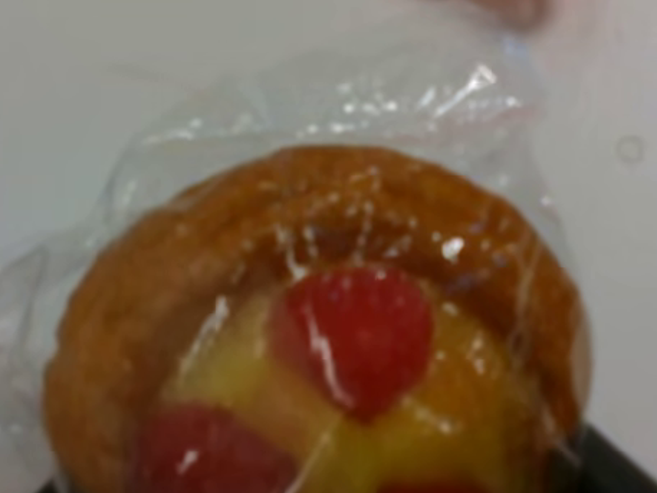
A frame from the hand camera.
> Please tell me the depth of the spot at column 197, row 81 as seen from the camera.
17.5 cm
> Give me the range from the camera to the spot at column 544, row 19.
16.8 cm
> The spot at column 63, row 125 is less than 9.4 cm from camera, true? (yes/no)
no
> How much distance separates the camera from the spot at column 331, row 15?
17.3 cm
> What is the distance between the camera and the spot at column 33, row 174?
17.8 cm
> Looking at this photo, what's the depth of the spot at column 559, row 88?
16.7 cm
> the depth at the spot at column 634, row 239?
16.3 cm
